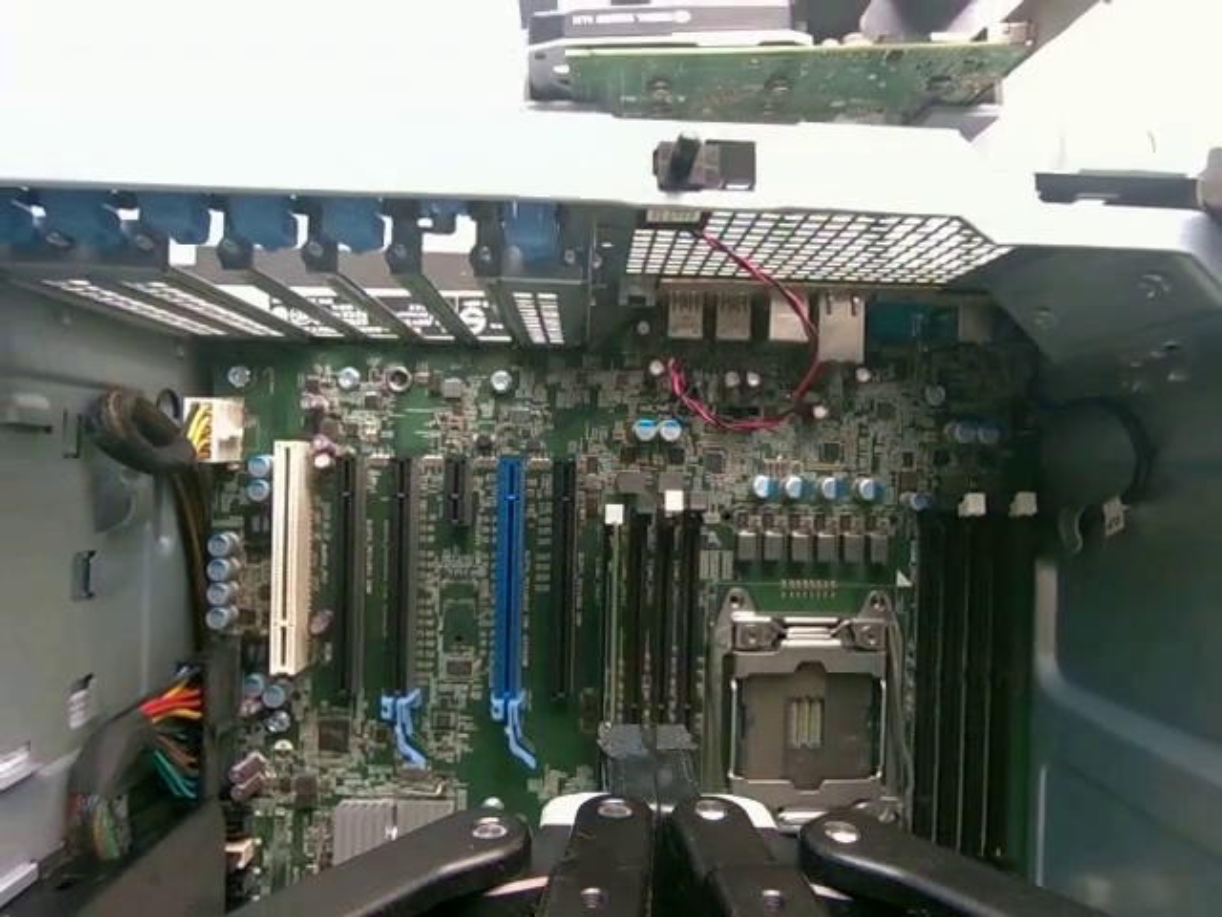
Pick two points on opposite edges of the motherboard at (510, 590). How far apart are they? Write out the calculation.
True size ≈ 27.5 cm
Edges: (210, 623), (918, 546)
Size in pixels = sqrt((918 - 210)^2 + (623 - 546)^2) = 712 px
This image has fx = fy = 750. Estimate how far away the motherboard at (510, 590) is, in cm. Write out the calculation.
Depth = focal length * true size / size in pixels = 750 * 27.5 / 712 = 29.0 cm
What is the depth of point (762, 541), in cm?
29.2
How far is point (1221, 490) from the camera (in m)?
0.22
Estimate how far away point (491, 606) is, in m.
0.29
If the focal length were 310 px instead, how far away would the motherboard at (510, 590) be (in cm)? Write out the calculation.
Depth = focal length * true size / size in pixels = 310 * 27.5 / 712 = 12.0 cm
